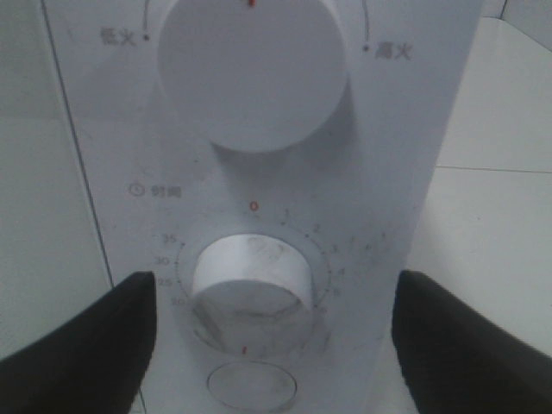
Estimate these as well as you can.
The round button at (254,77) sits 7 cm from the gripper's fingertips.
